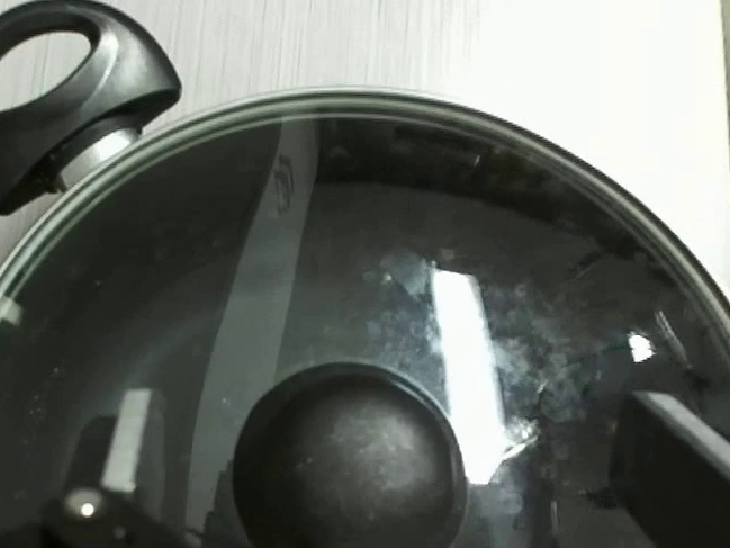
Is the side handle at 37,140 nearer than 10 cm to the camera or not? -> No
the depth at the dark knob at 348,472 (centimetres)? -> About 21.0 cm
Measure the side handle at 37,140 to the dark knob at 348,472, straight line. Answer in centimetres. -> About 15.4 cm
Of point 411,445 and point 323,129, which sits deeper in the scene? -> Point 323,129
Is point 132,98 nearer than 16 cm to the camera or not? -> No
